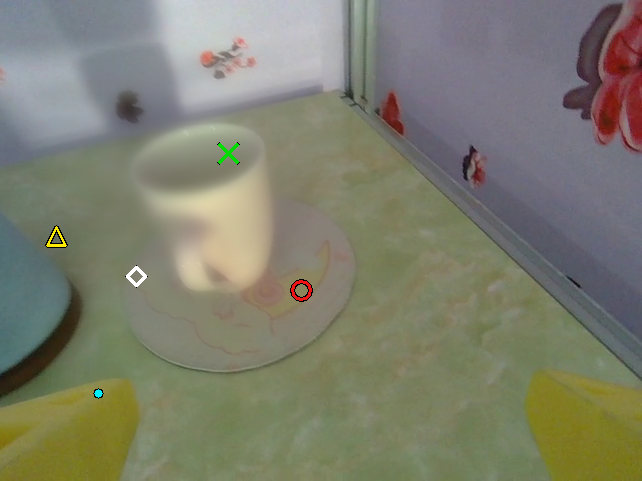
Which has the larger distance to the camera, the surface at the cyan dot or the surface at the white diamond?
the surface at the white diamond

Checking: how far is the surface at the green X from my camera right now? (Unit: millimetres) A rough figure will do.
approx. 268 mm

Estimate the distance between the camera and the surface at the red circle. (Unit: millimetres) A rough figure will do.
approx. 291 mm

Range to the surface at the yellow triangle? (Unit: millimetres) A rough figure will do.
approx. 352 mm

